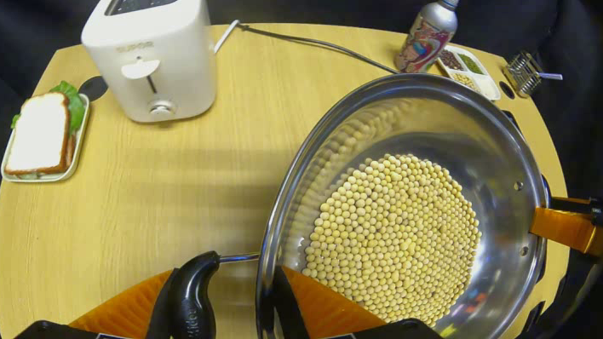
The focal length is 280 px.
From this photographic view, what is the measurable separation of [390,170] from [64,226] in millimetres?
296

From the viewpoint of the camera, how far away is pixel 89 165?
8.00 inches

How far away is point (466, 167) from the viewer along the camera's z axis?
0.230 meters

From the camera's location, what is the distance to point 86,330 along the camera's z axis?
6.1 cm

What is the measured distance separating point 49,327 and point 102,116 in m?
0.254

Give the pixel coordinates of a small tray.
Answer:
(78, 143)

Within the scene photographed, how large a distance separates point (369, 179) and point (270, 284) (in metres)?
0.127

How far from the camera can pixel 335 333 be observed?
0.280 ft

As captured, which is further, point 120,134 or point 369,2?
point 369,2

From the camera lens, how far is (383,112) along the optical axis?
19.0cm

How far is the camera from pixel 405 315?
0.180 m

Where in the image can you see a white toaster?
[153,44]

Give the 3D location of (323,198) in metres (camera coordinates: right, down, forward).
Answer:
(0.017, 0.024, 0.200)

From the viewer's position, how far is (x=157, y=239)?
192mm

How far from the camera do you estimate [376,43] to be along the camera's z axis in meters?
0.313

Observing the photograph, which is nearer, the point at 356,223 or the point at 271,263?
the point at 271,263

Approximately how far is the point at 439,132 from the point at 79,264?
1.113ft

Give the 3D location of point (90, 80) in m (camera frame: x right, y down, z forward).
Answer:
(-0.245, -0.123, 0.236)

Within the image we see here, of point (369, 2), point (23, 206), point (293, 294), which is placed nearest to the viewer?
point (293, 294)
